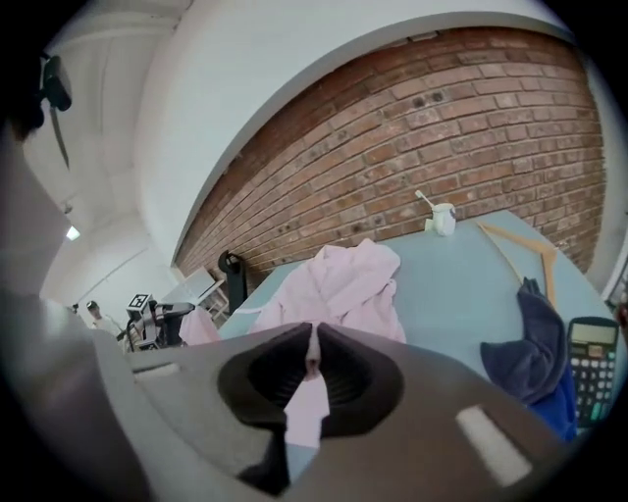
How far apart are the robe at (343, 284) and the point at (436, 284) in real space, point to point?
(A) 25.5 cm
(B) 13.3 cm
(A) 25.5 cm
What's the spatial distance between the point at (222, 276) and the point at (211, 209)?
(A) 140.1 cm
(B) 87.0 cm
(B) 87.0 cm
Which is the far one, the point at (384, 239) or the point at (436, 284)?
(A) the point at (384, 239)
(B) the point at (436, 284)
(A) the point at (384, 239)
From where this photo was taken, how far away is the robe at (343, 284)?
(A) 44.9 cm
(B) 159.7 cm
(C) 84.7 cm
(A) 44.9 cm
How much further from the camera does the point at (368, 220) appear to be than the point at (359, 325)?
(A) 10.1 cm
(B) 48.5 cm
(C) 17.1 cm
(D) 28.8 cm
(D) 28.8 cm
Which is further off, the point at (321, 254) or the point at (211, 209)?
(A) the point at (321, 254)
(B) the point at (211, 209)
(B) the point at (211, 209)
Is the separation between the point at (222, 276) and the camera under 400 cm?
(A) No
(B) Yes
(B) Yes
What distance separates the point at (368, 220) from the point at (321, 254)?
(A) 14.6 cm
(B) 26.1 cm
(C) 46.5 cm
(B) 26.1 cm
